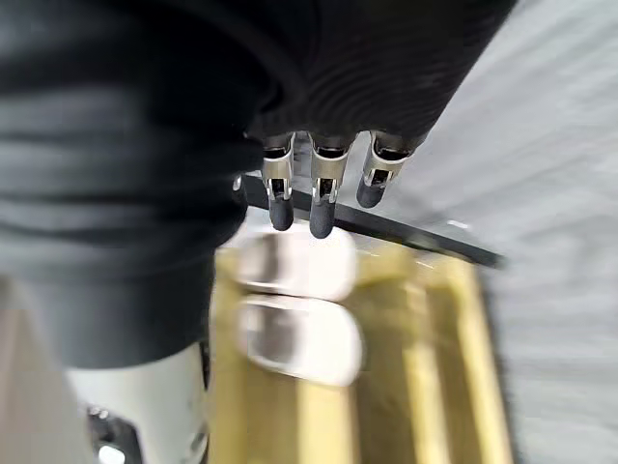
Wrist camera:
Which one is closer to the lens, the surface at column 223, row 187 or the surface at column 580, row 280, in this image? The surface at column 223, row 187, it seems.
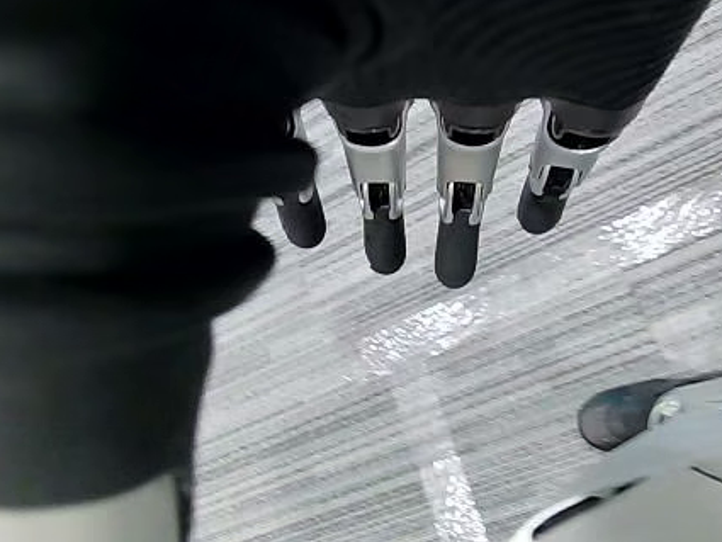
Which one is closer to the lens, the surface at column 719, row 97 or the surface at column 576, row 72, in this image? The surface at column 576, row 72, it seems.
